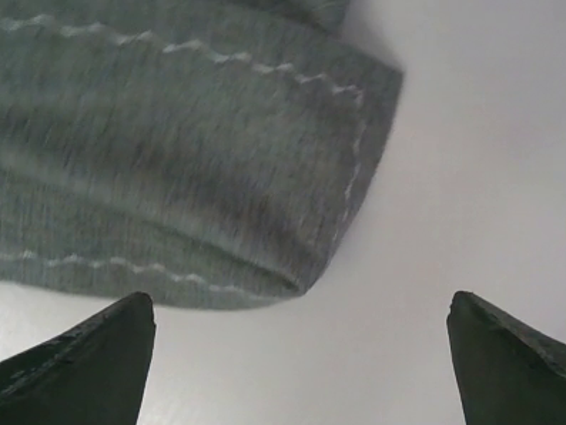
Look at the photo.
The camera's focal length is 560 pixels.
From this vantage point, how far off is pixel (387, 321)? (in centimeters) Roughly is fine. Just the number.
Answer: 30
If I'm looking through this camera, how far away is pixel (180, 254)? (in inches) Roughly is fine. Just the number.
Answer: 12
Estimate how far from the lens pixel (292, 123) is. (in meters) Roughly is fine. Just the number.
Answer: 0.28
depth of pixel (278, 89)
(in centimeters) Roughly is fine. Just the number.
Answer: 28
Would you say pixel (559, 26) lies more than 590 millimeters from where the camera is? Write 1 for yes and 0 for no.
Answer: 0
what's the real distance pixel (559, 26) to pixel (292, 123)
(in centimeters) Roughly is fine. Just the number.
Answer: 15
